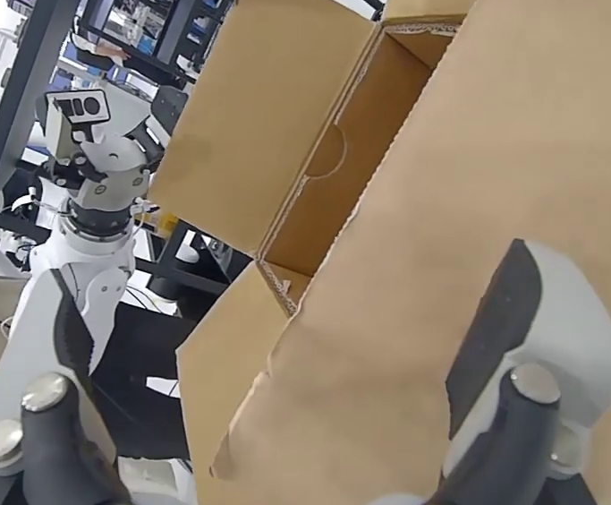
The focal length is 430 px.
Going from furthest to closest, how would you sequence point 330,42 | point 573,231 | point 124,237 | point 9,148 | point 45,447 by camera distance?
point 9,148 → point 124,237 → point 330,42 → point 573,231 → point 45,447

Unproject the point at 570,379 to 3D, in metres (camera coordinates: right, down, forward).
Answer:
(0.047, 0.023, 0.077)

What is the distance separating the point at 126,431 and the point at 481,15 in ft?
3.117

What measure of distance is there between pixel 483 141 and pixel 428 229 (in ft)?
0.108

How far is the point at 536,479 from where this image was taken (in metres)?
0.067

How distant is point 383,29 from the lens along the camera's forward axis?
290 millimetres

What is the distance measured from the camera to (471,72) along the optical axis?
12.9 centimetres

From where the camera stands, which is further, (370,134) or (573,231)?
(370,134)

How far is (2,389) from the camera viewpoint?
0.271ft

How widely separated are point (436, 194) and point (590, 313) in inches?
2.52

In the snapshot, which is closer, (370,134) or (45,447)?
(45,447)

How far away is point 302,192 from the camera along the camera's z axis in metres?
0.334

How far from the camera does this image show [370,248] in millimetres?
145

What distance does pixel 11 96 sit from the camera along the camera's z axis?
615 mm

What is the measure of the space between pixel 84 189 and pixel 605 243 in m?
0.393

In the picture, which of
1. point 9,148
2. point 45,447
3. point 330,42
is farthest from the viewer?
point 9,148

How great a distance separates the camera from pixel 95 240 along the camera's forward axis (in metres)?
0.433

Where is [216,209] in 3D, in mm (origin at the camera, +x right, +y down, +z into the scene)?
(-71, -30, 340)

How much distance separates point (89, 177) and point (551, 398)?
0.389 m

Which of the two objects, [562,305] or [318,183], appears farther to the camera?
[318,183]

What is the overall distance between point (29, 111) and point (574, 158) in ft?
2.837

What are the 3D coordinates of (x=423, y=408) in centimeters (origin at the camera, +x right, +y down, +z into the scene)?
(4.0, 5.4, 14.7)

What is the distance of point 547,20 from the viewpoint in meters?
0.122
